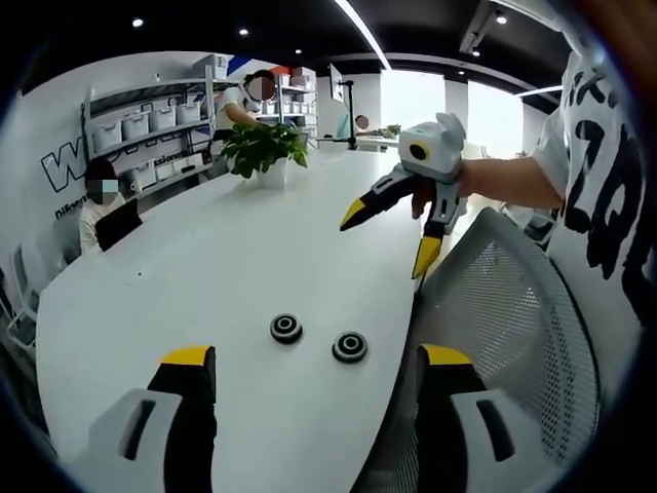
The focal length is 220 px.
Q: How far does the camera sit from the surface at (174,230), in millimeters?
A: 607 mm
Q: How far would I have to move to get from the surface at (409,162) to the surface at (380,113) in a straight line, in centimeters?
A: 536.9 cm
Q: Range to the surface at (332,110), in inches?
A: 175.0 in
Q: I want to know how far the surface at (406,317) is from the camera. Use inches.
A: 12.0 in
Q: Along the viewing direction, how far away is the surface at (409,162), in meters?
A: 0.246 m
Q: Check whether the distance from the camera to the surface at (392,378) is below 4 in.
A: No
